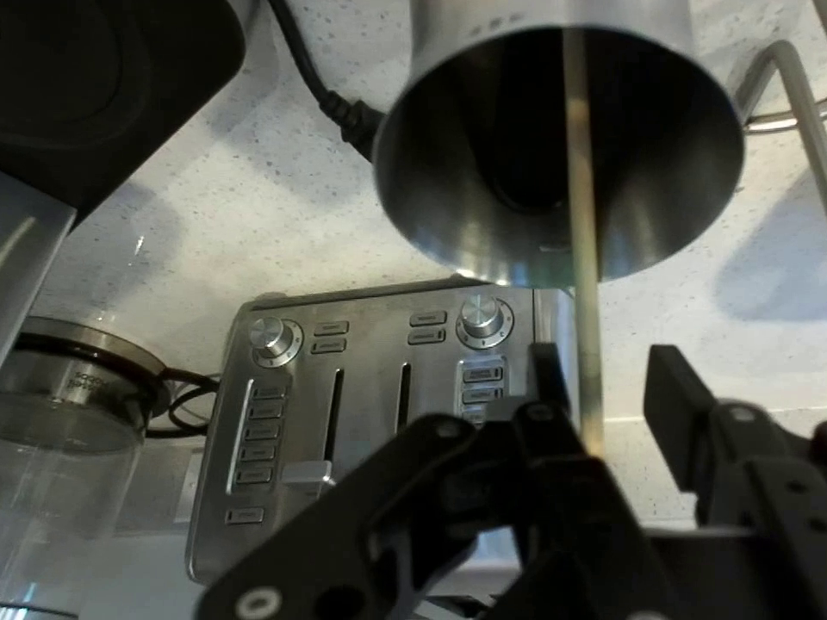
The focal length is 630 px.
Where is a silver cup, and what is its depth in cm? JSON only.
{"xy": [489, 232], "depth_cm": 17.8}
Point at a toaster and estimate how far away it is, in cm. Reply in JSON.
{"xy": [369, 344], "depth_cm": 42.1}
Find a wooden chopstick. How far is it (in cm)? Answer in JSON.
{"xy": [581, 198], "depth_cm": 17.0}
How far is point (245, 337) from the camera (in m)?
0.448
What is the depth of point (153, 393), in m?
0.567
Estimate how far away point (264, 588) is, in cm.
8.1
